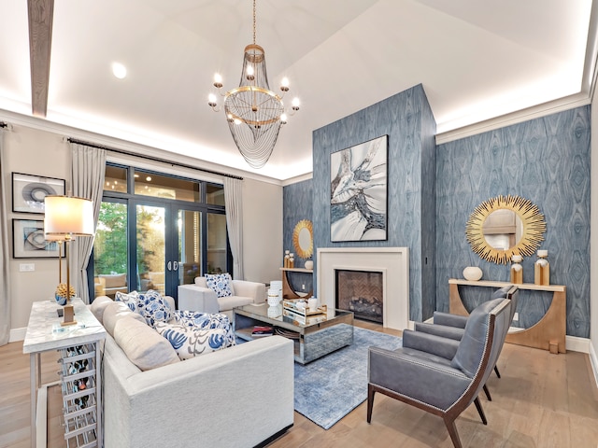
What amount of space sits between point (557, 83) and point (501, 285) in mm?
2663

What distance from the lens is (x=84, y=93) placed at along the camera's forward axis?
12.9ft

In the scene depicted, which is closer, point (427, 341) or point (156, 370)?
point (156, 370)

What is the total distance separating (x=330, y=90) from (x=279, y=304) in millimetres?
3422

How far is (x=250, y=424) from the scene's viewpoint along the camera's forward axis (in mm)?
1635

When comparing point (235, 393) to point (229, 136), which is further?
point (229, 136)

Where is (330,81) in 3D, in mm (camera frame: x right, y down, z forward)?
(487, -2216, 4352)

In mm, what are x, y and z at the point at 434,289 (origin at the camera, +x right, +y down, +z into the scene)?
(2172, 1052, 4469)

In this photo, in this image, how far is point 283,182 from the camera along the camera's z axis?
7.38 m

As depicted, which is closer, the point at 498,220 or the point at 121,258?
the point at 498,220

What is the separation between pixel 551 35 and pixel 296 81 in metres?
3.09

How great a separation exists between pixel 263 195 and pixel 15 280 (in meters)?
4.57

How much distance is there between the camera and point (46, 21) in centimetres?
254

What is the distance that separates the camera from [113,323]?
1902 millimetres

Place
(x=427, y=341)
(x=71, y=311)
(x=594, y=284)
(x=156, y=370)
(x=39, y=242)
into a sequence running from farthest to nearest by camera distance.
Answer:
(x=39, y=242), (x=594, y=284), (x=427, y=341), (x=71, y=311), (x=156, y=370)

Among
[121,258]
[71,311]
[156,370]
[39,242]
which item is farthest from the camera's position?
[121,258]

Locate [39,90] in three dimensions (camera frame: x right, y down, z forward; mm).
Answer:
(-3202, -1656, 3455)

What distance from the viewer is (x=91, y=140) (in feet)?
14.5

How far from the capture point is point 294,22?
337 centimetres

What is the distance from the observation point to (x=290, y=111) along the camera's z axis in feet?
16.0

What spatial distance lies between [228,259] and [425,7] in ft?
17.9

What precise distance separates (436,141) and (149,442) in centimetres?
505

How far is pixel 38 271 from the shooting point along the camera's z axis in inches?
152
